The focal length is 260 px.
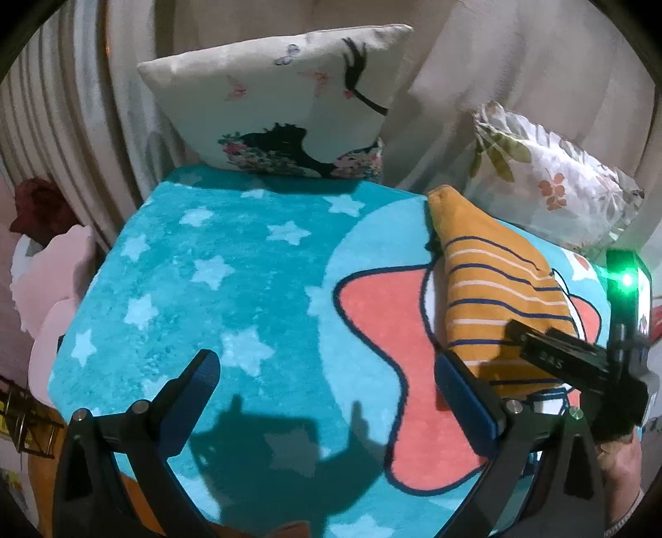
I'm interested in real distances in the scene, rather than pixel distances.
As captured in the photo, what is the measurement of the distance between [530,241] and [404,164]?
285 millimetres

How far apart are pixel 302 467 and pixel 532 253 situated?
0.383 meters

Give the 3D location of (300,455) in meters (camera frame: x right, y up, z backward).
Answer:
(-0.024, -0.159, -0.185)

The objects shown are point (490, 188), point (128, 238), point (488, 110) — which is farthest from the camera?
point (490, 188)

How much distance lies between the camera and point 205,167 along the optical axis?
0.412 metres

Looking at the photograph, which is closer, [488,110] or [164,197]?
[488,110]

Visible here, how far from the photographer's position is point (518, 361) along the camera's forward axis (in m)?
0.194

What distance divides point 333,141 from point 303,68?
11.9 cm

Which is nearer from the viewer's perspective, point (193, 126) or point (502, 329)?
point (502, 329)

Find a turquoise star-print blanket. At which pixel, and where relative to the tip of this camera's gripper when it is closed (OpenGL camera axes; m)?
(199, 265), offset (-0.162, 0.049, -0.163)

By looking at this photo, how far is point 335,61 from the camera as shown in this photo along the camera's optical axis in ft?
0.637

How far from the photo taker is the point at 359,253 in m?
0.320

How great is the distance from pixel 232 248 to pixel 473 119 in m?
0.413

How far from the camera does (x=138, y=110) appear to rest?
0.892 ft

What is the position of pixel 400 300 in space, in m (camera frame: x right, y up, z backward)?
(0.084, -0.028, -0.283)

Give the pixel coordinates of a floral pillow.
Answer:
(549, 178)

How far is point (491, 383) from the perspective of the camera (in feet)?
0.620

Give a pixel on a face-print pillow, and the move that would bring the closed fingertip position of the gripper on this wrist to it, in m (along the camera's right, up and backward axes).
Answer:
(274,103), offset (-0.063, 0.240, -0.117)

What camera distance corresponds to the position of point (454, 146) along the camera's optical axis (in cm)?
35.7

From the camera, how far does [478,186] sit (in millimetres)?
367
